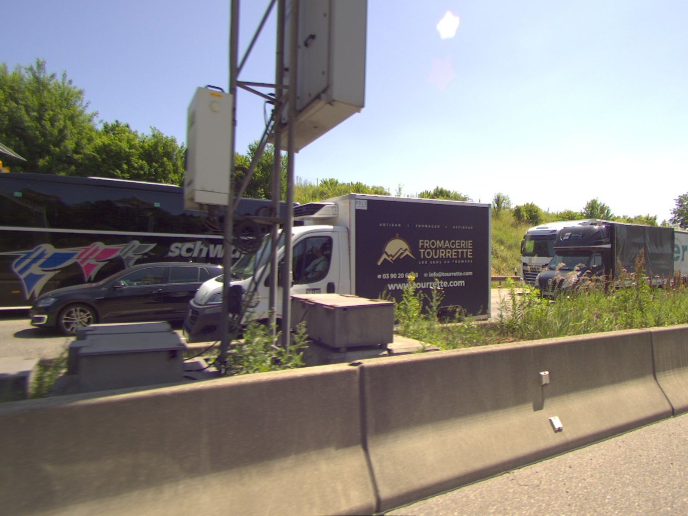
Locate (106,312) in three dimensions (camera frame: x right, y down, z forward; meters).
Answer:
(-5.02, 1.12, 9.31)

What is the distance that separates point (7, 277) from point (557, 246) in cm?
1892

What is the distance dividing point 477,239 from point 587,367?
447cm

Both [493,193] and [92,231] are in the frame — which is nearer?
[92,231]

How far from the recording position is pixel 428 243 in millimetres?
7400

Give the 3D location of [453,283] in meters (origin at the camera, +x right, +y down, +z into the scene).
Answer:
(2.03, 0.45, 7.74)

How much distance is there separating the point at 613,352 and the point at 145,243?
39.4 feet

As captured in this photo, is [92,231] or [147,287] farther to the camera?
[92,231]

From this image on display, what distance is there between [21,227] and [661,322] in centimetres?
1355

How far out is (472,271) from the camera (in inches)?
315

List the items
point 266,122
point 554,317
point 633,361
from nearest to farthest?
point 266,122, point 633,361, point 554,317

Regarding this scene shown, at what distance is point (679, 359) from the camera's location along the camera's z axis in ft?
14.8

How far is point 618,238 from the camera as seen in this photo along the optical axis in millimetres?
17019

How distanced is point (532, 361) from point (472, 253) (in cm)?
478

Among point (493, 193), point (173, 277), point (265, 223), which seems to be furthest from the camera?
point (493, 193)

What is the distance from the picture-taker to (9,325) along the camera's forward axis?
31.3 ft

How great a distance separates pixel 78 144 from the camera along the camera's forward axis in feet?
82.3

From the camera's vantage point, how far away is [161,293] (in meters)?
9.58

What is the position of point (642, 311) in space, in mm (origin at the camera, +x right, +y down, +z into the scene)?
(3581, 611, 4872)

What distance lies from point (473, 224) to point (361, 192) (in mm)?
2431

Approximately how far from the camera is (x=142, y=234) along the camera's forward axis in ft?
41.1

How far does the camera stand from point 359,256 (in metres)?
6.85

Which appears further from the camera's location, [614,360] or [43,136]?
[43,136]
